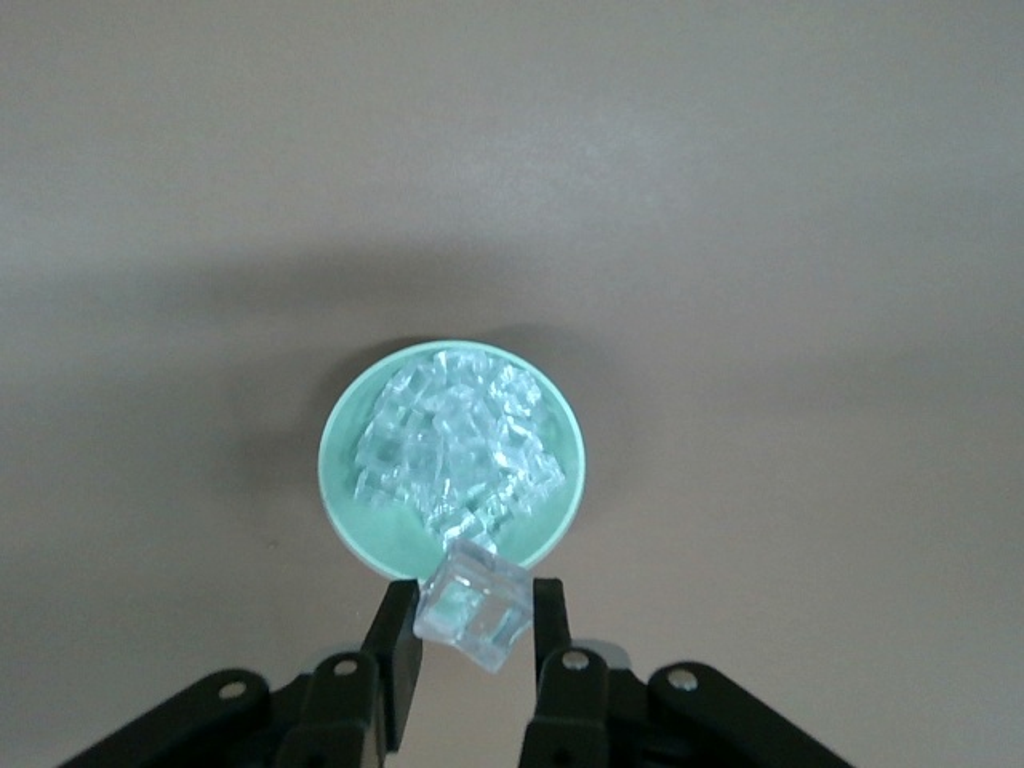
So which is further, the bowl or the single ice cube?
The bowl.
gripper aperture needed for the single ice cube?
3.0 cm.
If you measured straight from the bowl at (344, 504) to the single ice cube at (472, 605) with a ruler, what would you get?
17.6 cm.
